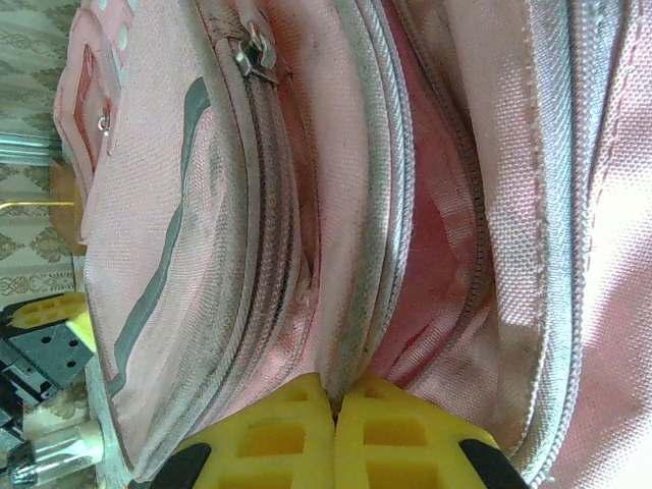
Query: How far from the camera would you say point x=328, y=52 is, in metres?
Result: Around 0.082 metres.
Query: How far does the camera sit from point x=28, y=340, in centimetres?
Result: Around 26.9 centimetres.
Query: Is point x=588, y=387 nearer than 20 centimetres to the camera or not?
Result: Yes
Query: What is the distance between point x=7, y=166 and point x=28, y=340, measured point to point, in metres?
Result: That's roughly 0.628 metres.
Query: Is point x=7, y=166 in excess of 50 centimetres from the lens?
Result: Yes
